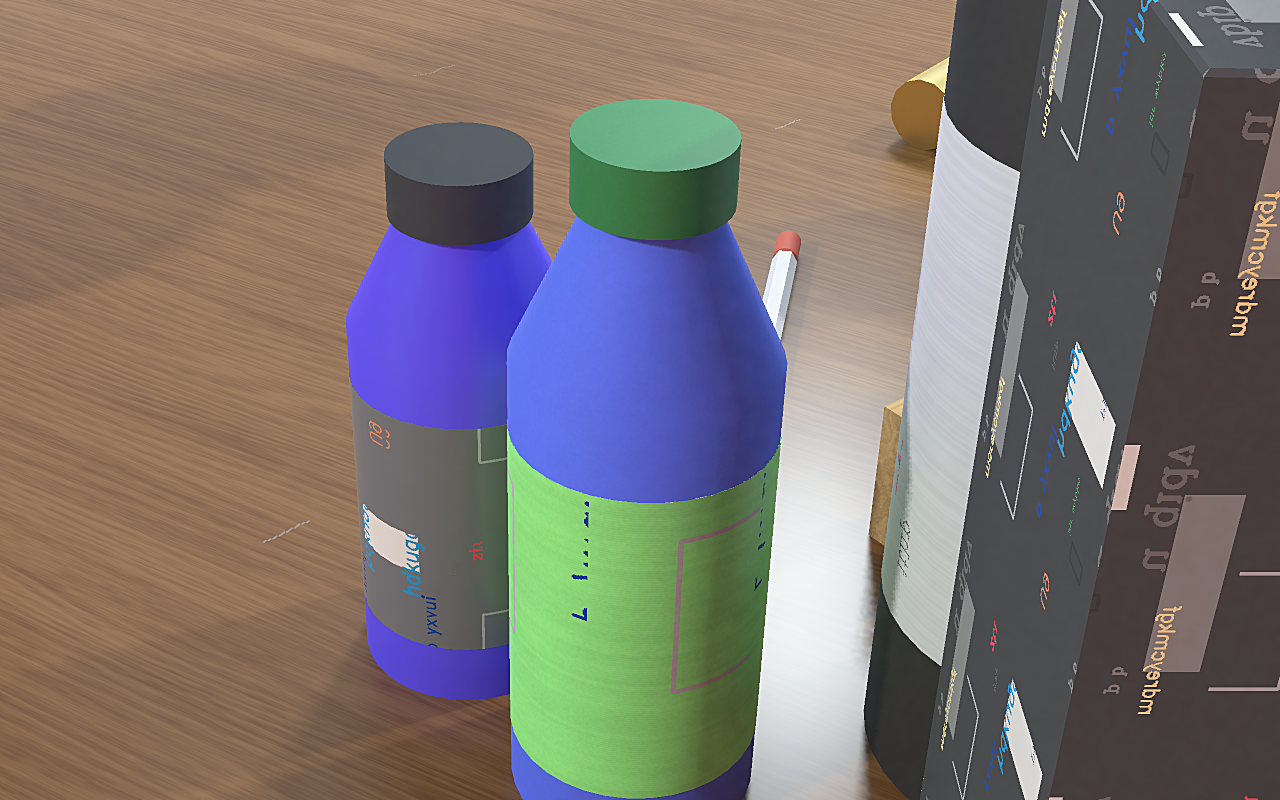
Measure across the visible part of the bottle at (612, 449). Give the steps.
True span ~ 5.1 cm
Edges: (507, 449), (779, 449)
Apparent span = 779 - 507 = 272 px
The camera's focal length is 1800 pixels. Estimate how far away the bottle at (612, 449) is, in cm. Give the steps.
Depth = focal length * true span / apparent span = 1800 * 5.1 / 272 = 33.8 cm
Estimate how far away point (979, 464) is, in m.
0.311
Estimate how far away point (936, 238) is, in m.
0.333
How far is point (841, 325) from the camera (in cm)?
55.6
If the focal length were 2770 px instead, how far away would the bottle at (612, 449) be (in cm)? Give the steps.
Depth = focal length * true span / apparent span = 2770 * 5.1 / 272 = 51.9 cm
